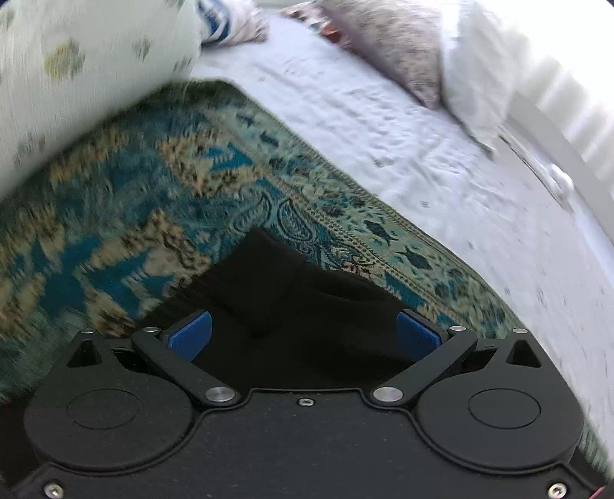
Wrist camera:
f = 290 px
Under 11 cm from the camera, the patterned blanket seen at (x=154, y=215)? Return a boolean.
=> False
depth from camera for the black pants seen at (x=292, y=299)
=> About 20.3 cm
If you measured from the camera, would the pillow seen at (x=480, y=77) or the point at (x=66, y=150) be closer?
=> The point at (x=66, y=150)
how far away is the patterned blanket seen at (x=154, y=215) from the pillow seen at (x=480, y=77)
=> About 69.9 cm
